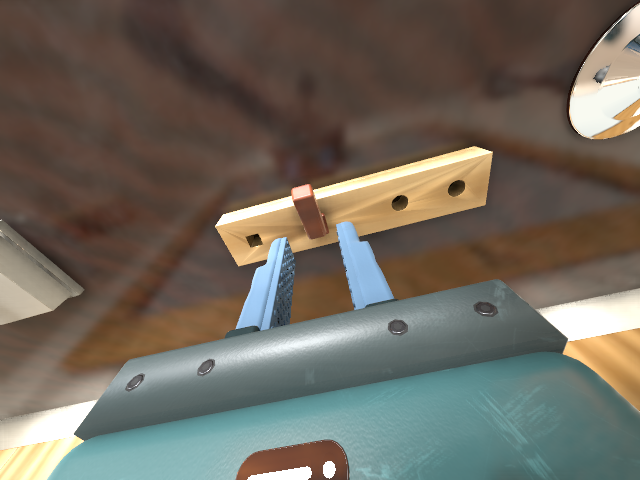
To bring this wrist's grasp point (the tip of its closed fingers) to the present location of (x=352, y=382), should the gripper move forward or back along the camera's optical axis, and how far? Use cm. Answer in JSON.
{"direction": "back", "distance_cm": 10.4}

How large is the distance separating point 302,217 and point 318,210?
1.2 cm

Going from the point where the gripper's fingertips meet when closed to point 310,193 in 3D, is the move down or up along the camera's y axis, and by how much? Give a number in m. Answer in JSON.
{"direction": "up", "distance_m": 0.031}

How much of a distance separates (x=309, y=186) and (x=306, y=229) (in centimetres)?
3.3

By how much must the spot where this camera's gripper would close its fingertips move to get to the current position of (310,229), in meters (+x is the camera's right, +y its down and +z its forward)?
(-0.004, -0.010, 0.015)

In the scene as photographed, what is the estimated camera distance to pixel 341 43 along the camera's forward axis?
0.15 metres

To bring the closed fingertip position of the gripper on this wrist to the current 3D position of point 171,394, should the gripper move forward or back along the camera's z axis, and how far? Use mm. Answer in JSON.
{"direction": "back", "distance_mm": 96}

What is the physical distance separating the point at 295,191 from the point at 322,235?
42 millimetres

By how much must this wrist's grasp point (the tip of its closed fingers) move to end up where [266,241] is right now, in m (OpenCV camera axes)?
(-0.043, -0.001, 0.047)

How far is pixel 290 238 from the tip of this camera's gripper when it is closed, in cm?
5.2

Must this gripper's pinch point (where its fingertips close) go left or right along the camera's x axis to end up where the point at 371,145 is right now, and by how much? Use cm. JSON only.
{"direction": "right", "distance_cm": 4.4}

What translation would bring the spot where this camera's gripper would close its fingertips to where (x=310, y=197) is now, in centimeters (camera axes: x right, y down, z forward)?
(-0.3, -2.9, -0.7)

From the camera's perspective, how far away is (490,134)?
7.25 inches

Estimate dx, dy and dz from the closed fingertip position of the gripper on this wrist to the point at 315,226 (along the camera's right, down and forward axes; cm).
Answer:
(0.0, -1.2, 1.4)

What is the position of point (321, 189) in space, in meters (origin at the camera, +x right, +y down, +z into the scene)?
(0.001, -0.043, 0.196)

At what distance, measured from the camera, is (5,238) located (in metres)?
0.20

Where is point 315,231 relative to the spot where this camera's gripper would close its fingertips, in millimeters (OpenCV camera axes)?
(0, -8, 18)

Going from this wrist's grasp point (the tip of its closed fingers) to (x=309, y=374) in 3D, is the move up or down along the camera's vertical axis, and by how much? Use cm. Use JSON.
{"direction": "down", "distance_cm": 2.8}

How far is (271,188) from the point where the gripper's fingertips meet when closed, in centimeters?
7.5

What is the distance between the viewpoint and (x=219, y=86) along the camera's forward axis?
0.16 meters
